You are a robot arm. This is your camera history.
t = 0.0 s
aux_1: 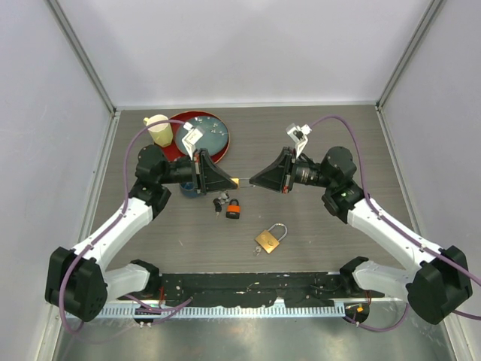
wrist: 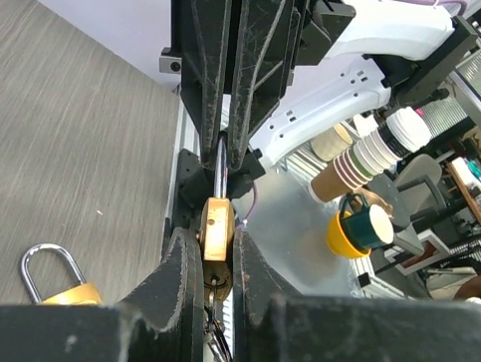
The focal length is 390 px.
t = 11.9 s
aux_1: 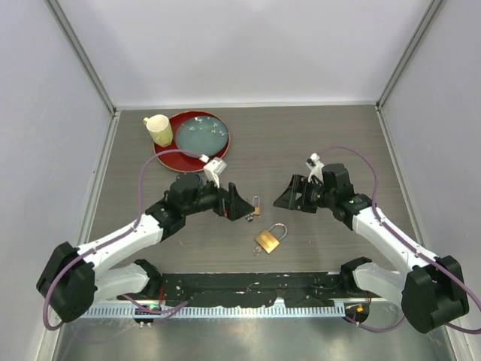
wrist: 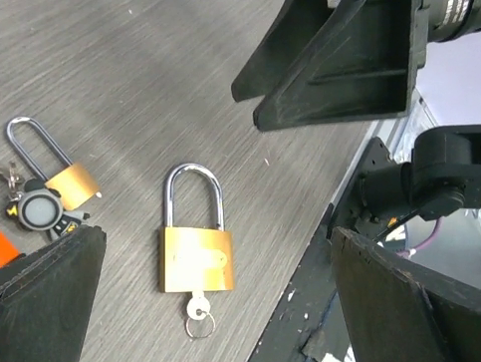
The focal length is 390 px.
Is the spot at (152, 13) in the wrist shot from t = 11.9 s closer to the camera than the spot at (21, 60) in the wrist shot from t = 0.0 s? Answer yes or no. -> yes
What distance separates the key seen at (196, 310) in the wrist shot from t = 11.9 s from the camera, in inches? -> approx. 12.2 inches
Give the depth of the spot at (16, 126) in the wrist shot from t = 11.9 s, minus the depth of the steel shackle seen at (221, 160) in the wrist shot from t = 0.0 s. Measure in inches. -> 3.8 inches
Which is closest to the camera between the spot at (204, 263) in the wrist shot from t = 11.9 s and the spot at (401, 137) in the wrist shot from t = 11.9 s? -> the spot at (204, 263) in the wrist shot from t = 11.9 s
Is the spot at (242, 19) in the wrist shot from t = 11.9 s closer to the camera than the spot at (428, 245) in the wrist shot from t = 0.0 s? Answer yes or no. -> yes
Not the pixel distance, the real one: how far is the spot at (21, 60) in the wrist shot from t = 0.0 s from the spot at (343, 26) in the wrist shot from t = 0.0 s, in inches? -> approx. 17.8 inches
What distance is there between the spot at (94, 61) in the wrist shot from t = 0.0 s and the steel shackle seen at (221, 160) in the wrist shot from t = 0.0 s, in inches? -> approx. 22.9 inches
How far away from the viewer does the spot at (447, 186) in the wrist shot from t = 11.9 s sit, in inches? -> approx. 15.7 inches
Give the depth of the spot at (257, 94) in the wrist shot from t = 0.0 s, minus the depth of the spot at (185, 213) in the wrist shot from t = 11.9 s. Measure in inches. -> -4.6 inches
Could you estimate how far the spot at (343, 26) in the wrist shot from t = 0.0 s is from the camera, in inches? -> approx. 13.0 inches
